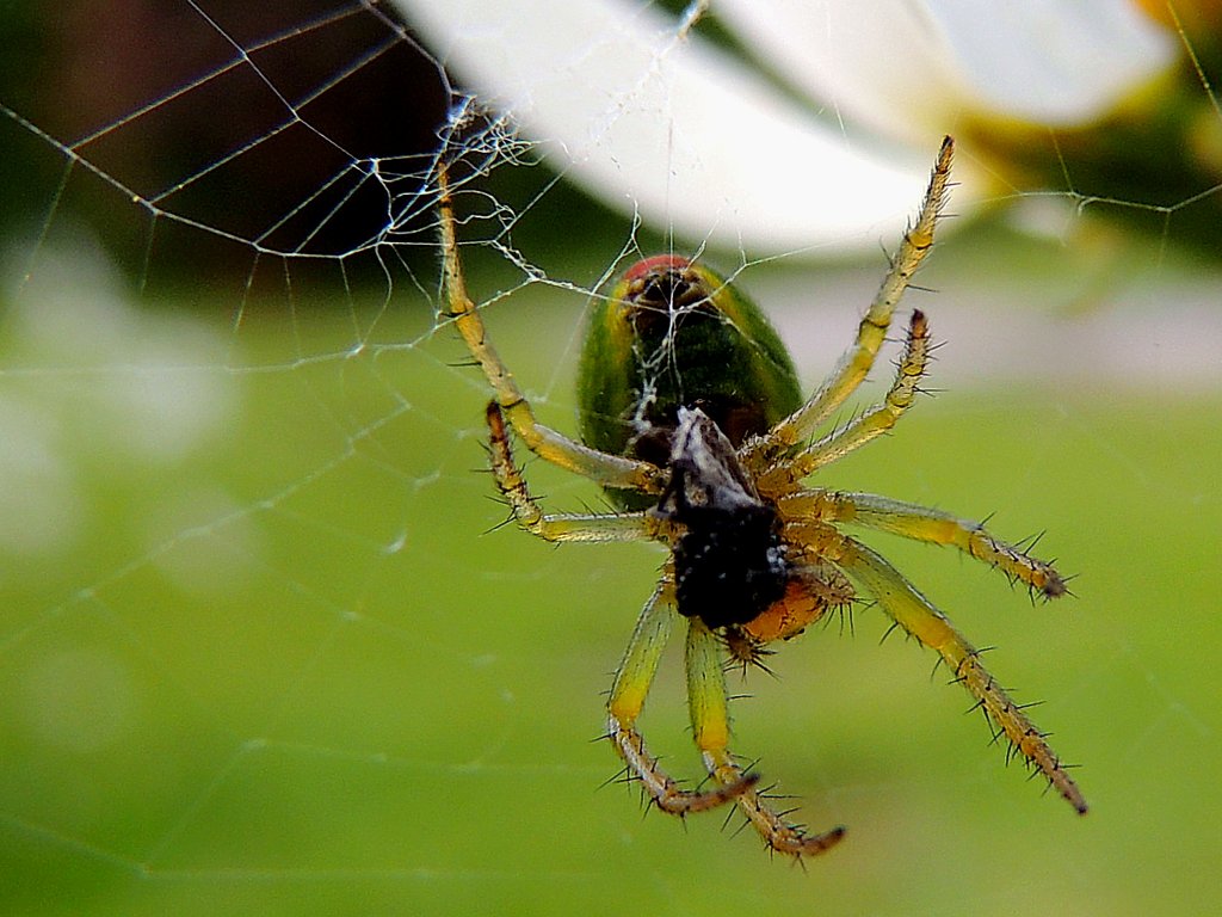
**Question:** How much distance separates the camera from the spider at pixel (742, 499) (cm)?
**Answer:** That's 3.6 cm.

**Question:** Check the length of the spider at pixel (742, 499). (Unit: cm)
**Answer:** 1.8 cm end to end.

